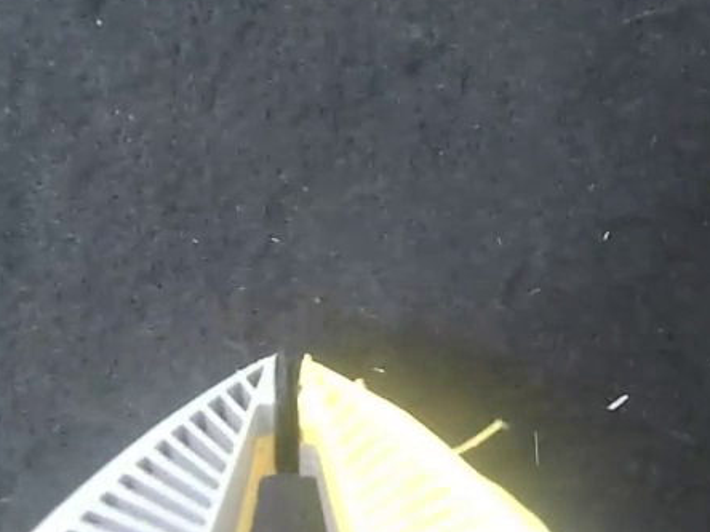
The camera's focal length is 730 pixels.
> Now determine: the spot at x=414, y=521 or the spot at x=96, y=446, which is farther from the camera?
The spot at x=96, y=446
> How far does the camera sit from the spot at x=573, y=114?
14.8 cm
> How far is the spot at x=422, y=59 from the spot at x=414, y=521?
9.6 cm
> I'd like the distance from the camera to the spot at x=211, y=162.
14.8 cm
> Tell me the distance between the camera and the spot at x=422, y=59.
15.1 cm
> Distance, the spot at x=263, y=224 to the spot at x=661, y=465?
8.8 cm
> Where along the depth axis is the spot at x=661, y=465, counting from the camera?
13.5 cm
